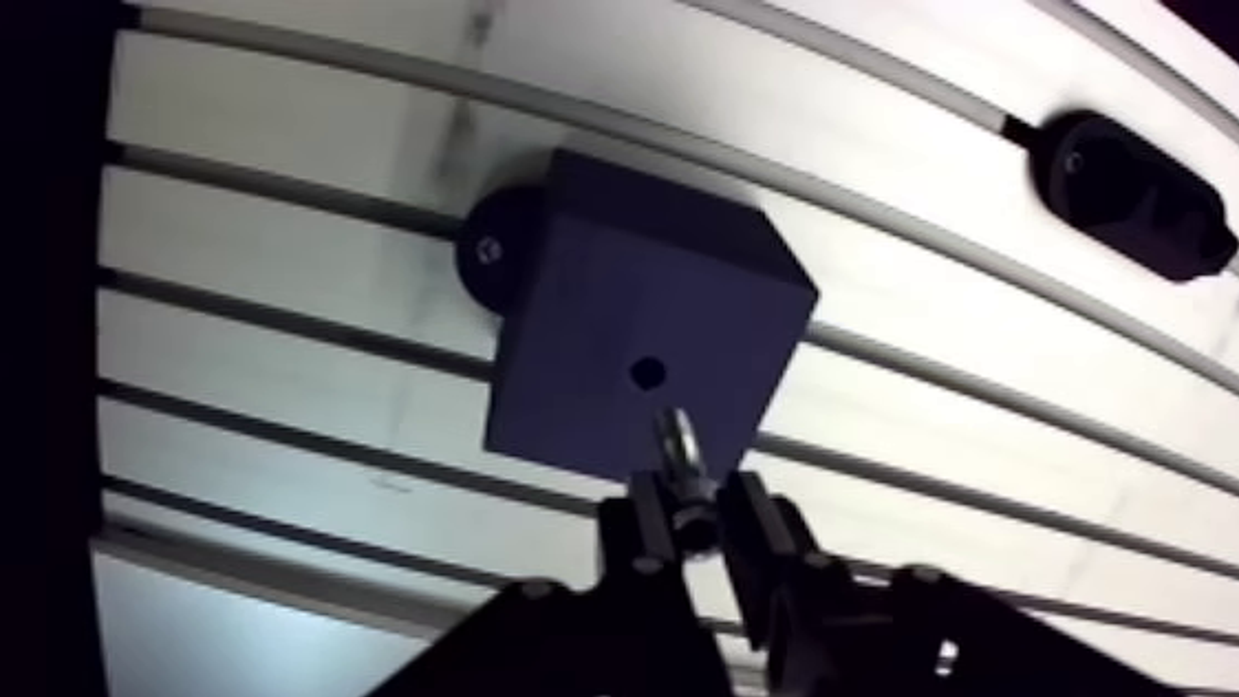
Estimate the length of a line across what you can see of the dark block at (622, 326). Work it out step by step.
Real span ≈ 7.5 cm
Opposite edges: (523, 298), (781, 373)
Span in pixels = √((781 - 523)² + (373 - 298)²) = 269 px
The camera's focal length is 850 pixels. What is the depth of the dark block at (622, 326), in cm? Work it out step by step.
Distance from the camera = focal length × real span / span in pixels = 850 × 7.5 / 269 = 23.7 cm
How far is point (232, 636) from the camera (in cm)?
37.2
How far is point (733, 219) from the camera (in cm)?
25.0
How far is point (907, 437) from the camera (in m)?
0.32
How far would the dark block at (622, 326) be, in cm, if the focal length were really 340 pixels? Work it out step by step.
Distance from the camera = focal length × real span / span in pixels = 340 × 7.5 / 269 = 9.5 cm
